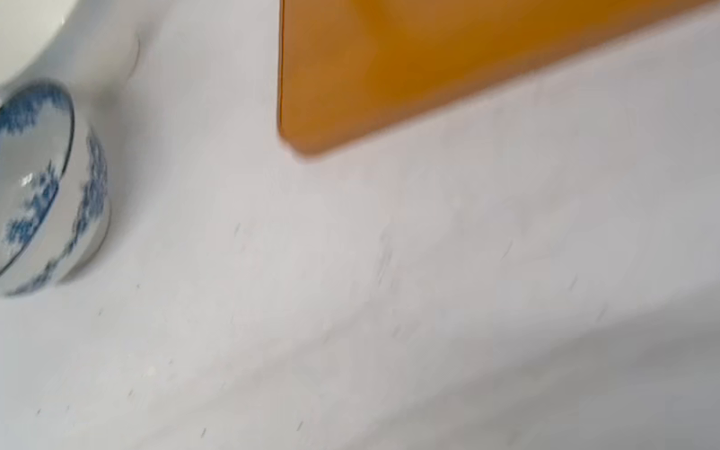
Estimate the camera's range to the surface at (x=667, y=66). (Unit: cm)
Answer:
Close to 21.8 cm.
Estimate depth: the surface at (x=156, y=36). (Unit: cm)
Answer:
That's 39.2 cm.
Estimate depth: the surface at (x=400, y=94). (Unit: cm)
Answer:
It's 25.8 cm away.
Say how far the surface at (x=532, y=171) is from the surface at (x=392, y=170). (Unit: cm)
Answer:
Roughly 5.7 cm in a straight line.
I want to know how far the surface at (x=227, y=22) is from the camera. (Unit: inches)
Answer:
Maybe 14.0 in.
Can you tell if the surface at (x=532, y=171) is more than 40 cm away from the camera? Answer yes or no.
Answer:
no
